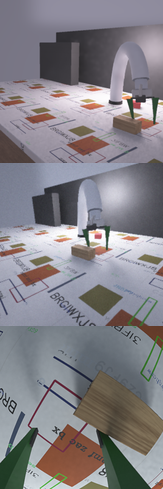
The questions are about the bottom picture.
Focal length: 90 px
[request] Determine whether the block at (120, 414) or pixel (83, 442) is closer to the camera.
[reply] the block at (120, 414)
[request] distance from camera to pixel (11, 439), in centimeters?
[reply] 15.2 cm
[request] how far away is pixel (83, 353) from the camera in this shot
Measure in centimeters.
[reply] 12.3 cm
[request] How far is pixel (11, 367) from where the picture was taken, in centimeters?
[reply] 12.9 cm
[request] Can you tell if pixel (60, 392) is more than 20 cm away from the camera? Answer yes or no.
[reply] no
